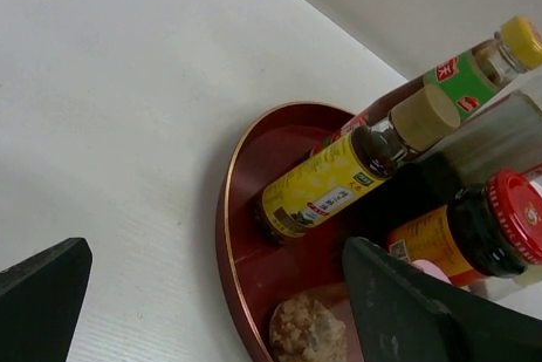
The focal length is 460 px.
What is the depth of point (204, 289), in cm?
29.4
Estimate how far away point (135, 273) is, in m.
0.273
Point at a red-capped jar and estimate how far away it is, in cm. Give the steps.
Position in the image: (496, 231)
Opposite edges: (454, 200), (492, 275)
Size in the image = sqrt((492 - 454)^2 + (275 - 200)^2) = 84 px
Physical size: about 5.4 cm
Depth = focal length * physical size / size in the image = 460 * 5.4 / 84 = 29.6 cm
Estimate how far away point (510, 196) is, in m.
0.285
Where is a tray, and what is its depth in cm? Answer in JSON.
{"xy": [259, 272], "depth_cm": 32.0}
